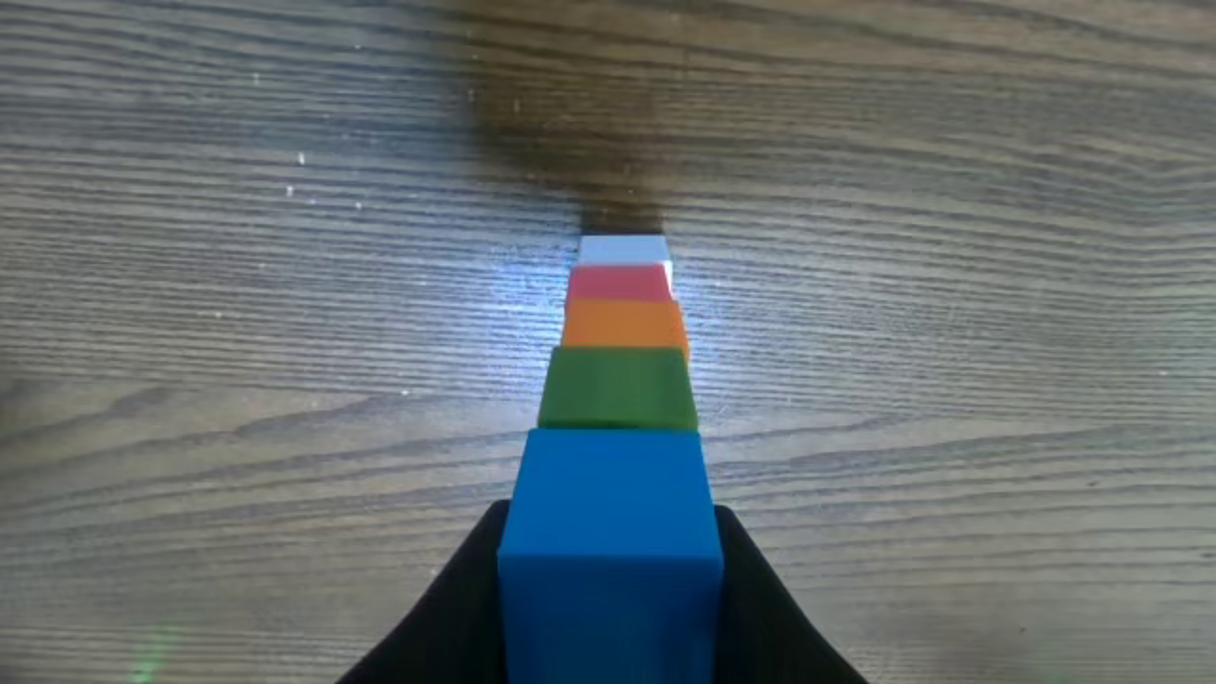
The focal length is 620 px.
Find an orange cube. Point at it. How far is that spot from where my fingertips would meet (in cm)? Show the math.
Where the fingertips would meet: at (607, 539), depth ≈ 9.9 cm
Orange cube: at (605, 322), depth ≈ 12.9 cm
Forward = object depth - fingertip depth = 12.9 - 9.9 = 3.0 cm
Right of the fingertips ≈ 0.0 cm
Down from the fingertips ≈ -3.6 cm
Total distance = √(forward² + right² + down²) = √(3.0² + 0.0² + (-3.6)²) = 4.7 cm
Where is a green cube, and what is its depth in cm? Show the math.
Location: (614, 386)
Edges: (546, 385), (691, 389)
Apparent size = √((691 - 546)² + (389 - 385)²) = 145 px
Real size ≈ 2.5 cm
Distance from the camera = focal length · real size / apparent size = 620 · 2.5 / 145 = 10.7 cm
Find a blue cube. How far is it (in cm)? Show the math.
Location: (610, 551)
Edges: (498, 556), (721, 556)
Apparent size = 721 - 498 = 223 px
Real size ≈ 2.7 cm
Distance from the camera = focal length · real size / apparent size = 620 · 2.7 / 223 = 7.5 cm
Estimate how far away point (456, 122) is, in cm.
17.9
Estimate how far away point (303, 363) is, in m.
0.211
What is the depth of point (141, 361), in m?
0.210
